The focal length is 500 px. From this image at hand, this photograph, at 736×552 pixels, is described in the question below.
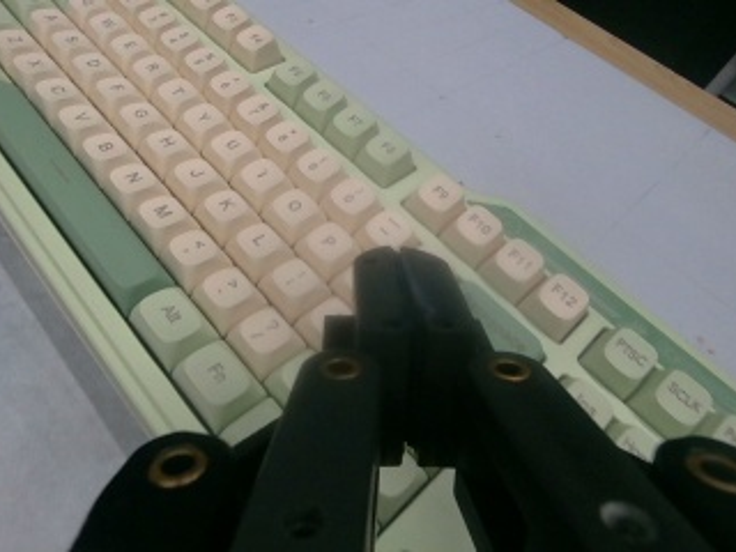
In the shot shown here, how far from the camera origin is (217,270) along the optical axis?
0.16 m

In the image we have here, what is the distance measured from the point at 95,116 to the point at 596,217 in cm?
23.4

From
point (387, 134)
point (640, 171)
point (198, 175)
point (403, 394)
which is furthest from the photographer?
point (640, 171)

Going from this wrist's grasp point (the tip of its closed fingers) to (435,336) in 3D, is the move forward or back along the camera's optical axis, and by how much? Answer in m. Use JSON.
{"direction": "back", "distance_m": 0.034}

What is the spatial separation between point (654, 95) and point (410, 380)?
35.8 cm

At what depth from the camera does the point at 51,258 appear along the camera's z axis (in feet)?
0.52

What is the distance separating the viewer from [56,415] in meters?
0.15

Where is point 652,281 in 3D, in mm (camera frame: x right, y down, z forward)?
(135, 3, 240)

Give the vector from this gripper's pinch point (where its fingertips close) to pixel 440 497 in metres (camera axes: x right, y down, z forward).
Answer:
(0.013, 0.053, 0.021)

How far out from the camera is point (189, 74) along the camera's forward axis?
0.687 ft

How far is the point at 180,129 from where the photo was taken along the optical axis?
195 mm

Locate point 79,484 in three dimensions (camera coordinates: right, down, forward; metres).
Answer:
(-0.083, 0.060, 0.140)

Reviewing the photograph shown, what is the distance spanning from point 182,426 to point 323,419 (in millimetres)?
89

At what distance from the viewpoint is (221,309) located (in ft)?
0.49

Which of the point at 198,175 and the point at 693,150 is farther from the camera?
the point at 693,150

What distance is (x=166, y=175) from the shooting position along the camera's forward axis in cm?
18.0

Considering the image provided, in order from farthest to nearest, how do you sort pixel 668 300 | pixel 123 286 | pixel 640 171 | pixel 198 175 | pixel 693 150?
1. pixel 693 150
2. pixel 640 171
3. pixel 668 300
4. pixel 198 175
5. pixel 123 286

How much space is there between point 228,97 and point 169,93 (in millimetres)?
24

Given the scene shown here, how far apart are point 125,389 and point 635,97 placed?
35.5cm

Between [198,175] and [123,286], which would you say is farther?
[198,175]

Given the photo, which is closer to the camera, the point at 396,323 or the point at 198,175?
the point at 396,323

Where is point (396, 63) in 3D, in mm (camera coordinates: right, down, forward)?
(17, -130, 306)

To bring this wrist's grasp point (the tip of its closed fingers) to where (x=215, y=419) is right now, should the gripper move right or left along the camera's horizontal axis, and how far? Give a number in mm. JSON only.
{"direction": "left", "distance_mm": 47}

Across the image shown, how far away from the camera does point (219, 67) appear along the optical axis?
0.689 ft

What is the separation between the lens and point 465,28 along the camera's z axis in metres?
0.35

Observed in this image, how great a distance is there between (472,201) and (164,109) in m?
0.13

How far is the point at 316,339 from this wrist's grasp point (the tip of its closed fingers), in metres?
0.04
